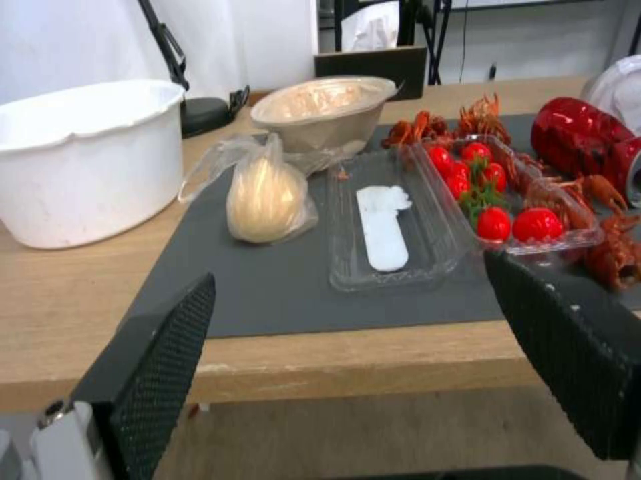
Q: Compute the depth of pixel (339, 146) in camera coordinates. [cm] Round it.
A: That's 41 cm.
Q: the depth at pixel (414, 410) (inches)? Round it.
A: 41 in.
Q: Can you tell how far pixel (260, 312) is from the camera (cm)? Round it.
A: Estimated at 25 cm.
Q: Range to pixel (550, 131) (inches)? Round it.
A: That's 15 in.
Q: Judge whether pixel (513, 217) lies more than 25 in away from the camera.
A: No.
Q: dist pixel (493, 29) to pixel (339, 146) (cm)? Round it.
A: That's roughly 274 cm.
